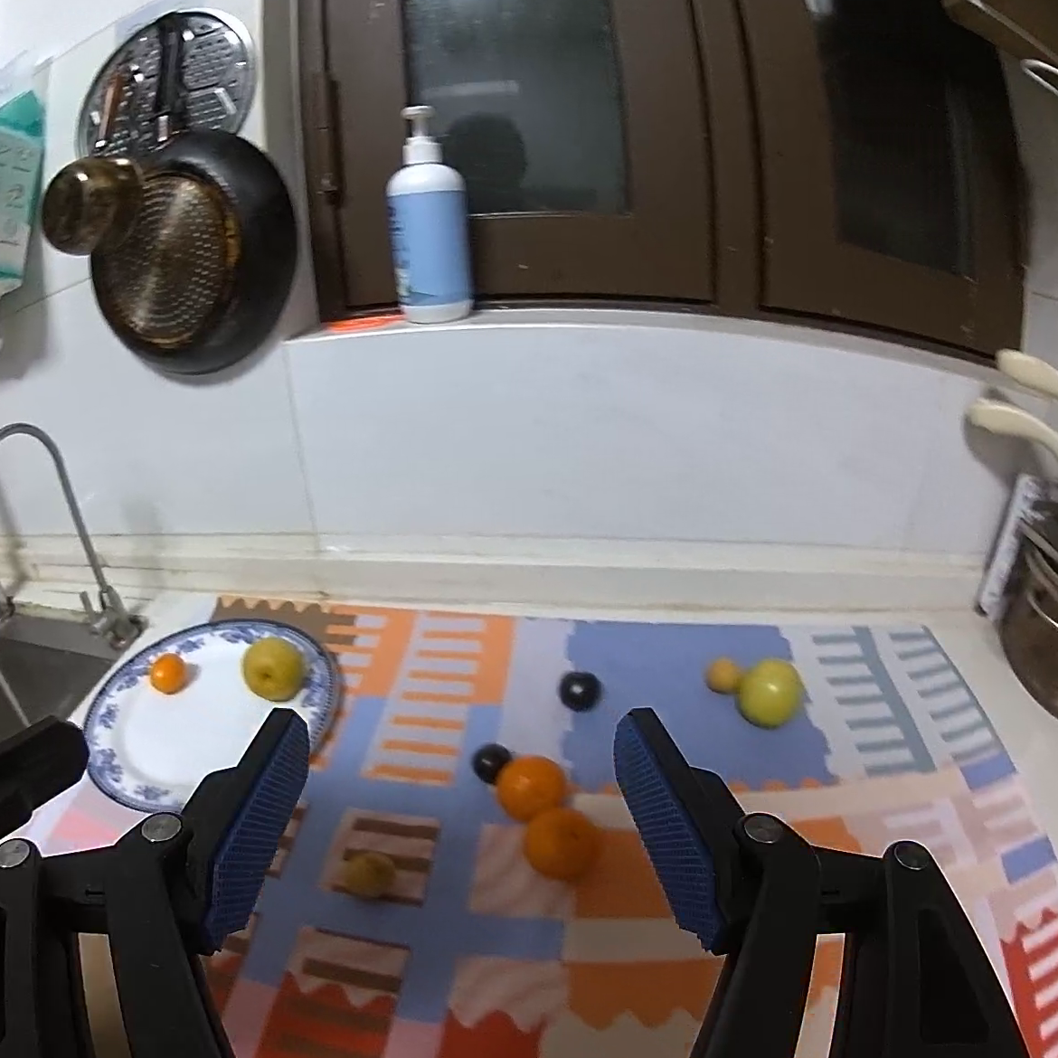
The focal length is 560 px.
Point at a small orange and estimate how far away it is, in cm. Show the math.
Pixel: (531, 786)
Edge pixels: (498, 801), (562, 768)
Size in the image = √((562 - 498)² + (801 - 768)²) = 72 px
Actual size ≈ 4.1 cm
Depth = focal length · actual size / size in the image = 560 · 4.1 / 72 = 31.9 cm
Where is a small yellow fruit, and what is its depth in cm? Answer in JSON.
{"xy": [722, 675], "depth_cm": 37.9}
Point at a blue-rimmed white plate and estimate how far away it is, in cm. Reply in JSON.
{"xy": [154, 744], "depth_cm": 36.9}
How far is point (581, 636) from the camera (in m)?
0.459
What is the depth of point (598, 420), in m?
0.430
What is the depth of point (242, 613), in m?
0.515
